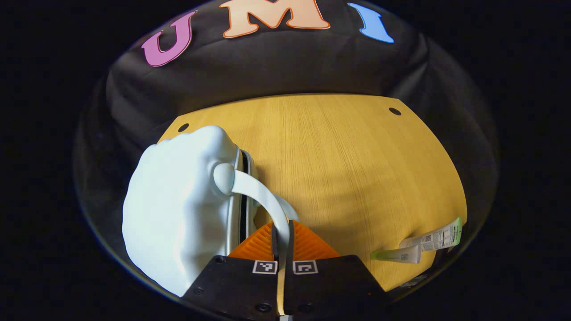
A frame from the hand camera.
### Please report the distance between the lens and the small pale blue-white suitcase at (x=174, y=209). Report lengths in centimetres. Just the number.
10.2

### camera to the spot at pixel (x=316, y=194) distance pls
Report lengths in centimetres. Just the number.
24.0

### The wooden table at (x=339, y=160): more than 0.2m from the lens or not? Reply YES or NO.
YES

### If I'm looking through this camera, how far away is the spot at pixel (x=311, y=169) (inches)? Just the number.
10.7

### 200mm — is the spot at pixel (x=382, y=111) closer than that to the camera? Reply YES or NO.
NO

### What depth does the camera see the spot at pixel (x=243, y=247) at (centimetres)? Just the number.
8.8

